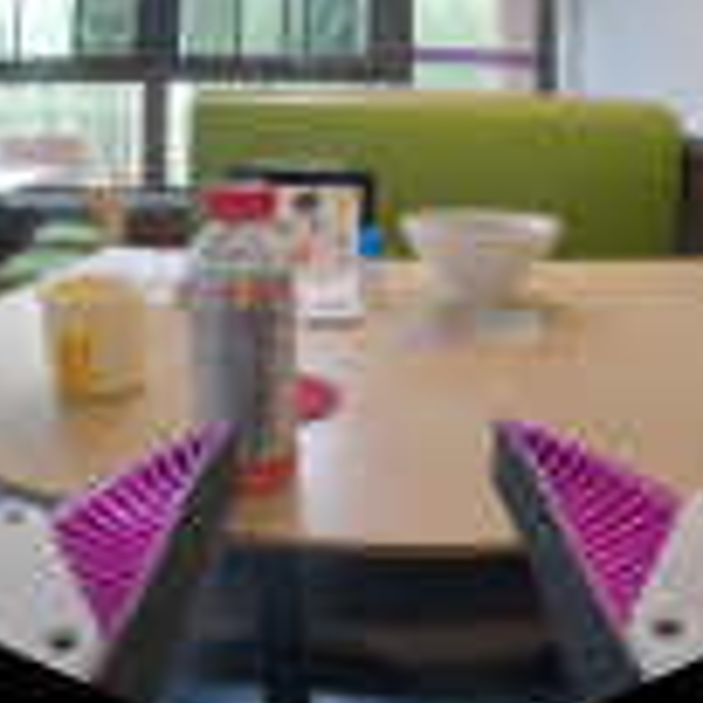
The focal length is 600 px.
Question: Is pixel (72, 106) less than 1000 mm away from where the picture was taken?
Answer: No.

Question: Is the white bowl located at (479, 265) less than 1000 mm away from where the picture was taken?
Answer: Yes.

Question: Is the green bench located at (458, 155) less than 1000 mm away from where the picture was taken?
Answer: No.

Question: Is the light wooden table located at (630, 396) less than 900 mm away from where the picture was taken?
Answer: Yes.

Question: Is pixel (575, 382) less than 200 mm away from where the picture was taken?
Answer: No.

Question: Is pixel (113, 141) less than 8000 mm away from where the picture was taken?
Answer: Yes.

